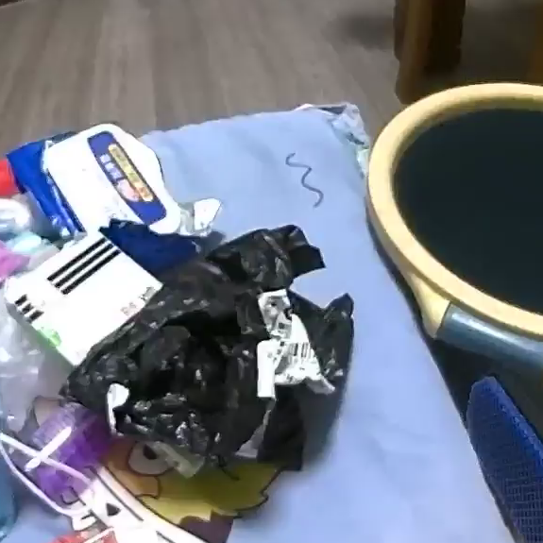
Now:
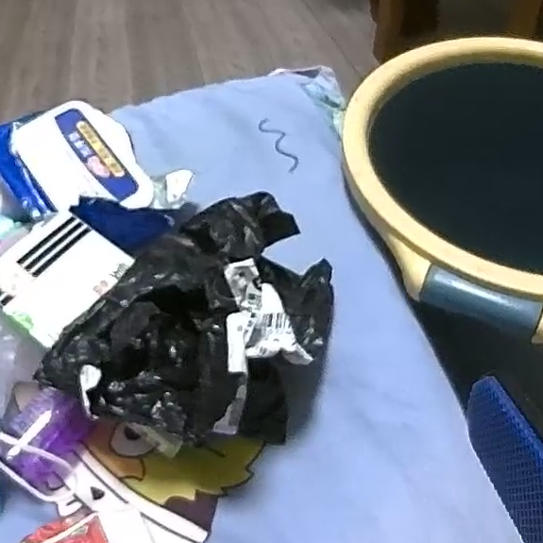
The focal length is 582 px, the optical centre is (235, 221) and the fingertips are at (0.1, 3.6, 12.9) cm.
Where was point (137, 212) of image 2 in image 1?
[165, 237]
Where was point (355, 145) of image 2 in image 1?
[380, 184]
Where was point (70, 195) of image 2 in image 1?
[100, 217]
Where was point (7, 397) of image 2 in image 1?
[26, 410]
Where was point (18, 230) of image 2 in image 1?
[47, 247]
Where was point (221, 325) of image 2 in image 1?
[251, 352]
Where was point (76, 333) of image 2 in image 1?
[104, 352]
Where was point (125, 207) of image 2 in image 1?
[153, 231]
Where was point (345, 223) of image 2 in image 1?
[366, 259]
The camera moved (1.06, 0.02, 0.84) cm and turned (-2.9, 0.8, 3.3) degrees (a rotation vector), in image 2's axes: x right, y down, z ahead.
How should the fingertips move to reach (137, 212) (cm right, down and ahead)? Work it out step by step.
Match in image 1: (165, 237)
Lens distortion: small
Corrected for the turn = (165, 237) rotated by (2.9, -0.8, -3.3) degrees = (157, 212)
Parallax in x = 157 - 137 = 20 px
Pixels from centre = 157 - 235 = -78 px
Depth = (focal length * move right - pixels from centre * move ahead) / parallax = (582 * 1.06 - (-78) * 0.84) / 20 = (616.92 - (-65.52)) / 20 = 682.44 / 20 = 34.1 cm
Right of the camera = (x - centre x) * depth / focal length = (137 - 235) * 34.1 / 582 = -5.7 cm
Down from the camera = (y - centre y) * depth / focal length = (212 - 221) * 34.1 / 582 = -0.5 cm
From the fingertips = (right, down, depth) - fingertips = (-5.7, -0.5, 34.1) - (0.1, 3.6, 12.9) = (-5.8, -4.1, 21.2) cm
Would the fingertips close on that exact spot? no
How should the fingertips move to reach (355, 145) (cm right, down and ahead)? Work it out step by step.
Match in image 1: (380, 184)
Lens distortion: small
Corrected for the turn = (380, 184) rotated by (2.9, -0.8, -3.3) degrees = (369, 146)
Parallax in x = 369 - 355 = 14 px
Pixels from centre = 369 - 235 = 134 px
Depth = (focal length * move right - pixels from centre * move ahead) / parallax = (582 * 1.06 - 134 * 0.84) / 14 = (616.92 - 112.56) / 14 = 504.36 / 14 = 36.0 cm
Right of the camera = (x - centre x) * depth / focal length = (355 - 235) * 36.0 / 582 = 7.4 cm
Down from the camera = (y - centre y) * depth / focal length = (145 - 221) * 36.0 / 582 = -4.7 cm
From the fingertips = (right, down, depth) - fingertips = (7.4, -4.7, 36.0) - (0.1, 3.6, 12.9) = (7.3, -8.3, 23.1) cm
Would the fingertips close on that exact spot? no
